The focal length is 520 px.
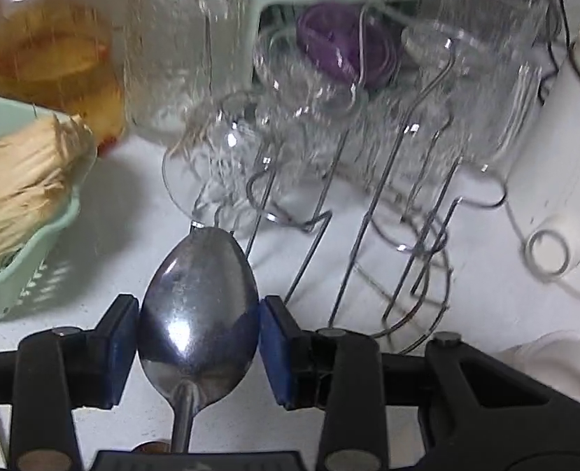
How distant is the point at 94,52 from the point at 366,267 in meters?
0.218

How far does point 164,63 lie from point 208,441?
0.753ft

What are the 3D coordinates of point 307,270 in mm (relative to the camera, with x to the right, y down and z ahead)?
(11, 21, 322)

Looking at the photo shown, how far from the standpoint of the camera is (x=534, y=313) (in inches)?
13.28

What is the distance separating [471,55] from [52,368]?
0.932 ft

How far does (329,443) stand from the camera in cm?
7.1

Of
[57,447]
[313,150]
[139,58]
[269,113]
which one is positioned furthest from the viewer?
[139,58]

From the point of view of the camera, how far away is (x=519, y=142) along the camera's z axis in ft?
1.380

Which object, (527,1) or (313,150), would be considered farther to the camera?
(527,1)

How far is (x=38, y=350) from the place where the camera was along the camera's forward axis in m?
0.091

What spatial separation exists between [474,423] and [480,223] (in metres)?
0.337

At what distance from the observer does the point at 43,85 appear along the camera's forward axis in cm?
28.1

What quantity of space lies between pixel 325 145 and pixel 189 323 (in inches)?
6.31

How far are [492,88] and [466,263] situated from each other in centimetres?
12.2

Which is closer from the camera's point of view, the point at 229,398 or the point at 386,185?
the point at 229,398

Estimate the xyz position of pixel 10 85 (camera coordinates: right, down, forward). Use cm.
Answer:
(-16.7, -9.0, 27.7)

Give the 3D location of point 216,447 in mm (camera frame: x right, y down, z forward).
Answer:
(-32, 104, 240)

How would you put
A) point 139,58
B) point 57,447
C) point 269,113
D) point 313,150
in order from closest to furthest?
point 57,447 → point 269,113 → point 313,150 → point 139,58

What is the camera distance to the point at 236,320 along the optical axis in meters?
0.152

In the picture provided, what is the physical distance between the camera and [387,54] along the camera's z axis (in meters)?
0.267

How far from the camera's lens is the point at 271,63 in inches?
10.03

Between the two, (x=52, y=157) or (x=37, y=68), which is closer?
(x=52, y=157)

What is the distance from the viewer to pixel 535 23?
1.056 ft
